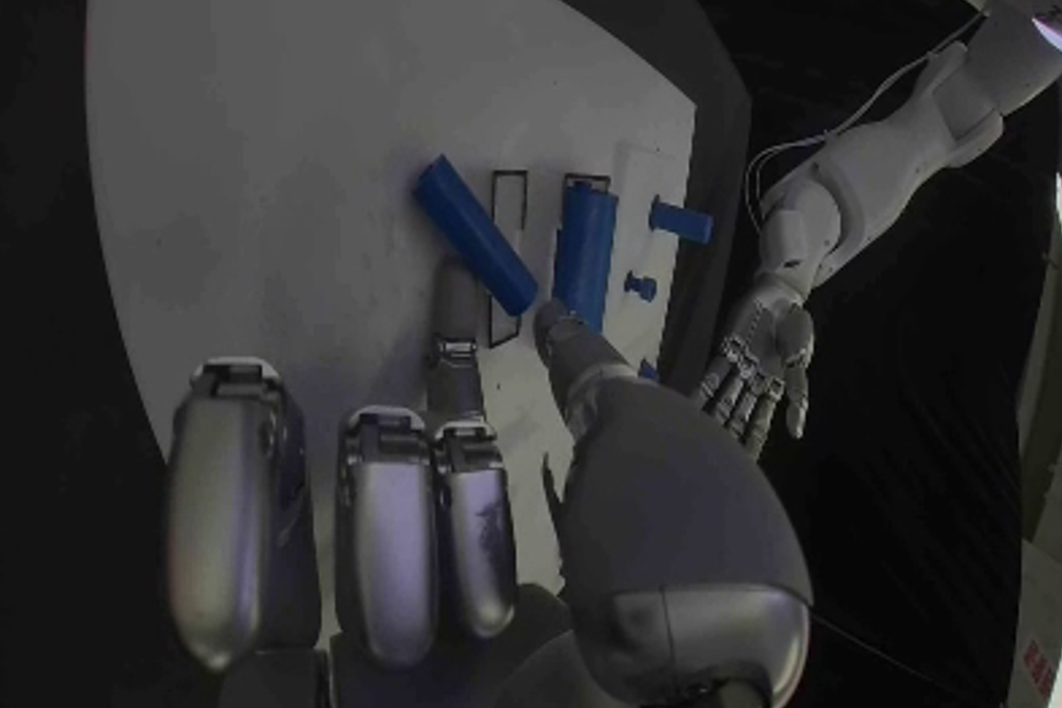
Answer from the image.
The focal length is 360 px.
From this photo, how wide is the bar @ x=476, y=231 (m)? 0.017 m
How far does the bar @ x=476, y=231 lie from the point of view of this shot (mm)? 121 mm
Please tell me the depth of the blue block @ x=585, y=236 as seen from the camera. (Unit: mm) 156 mm
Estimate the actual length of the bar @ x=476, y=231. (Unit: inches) 2.3 in
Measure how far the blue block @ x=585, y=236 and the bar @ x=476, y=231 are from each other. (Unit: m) 0.057 m
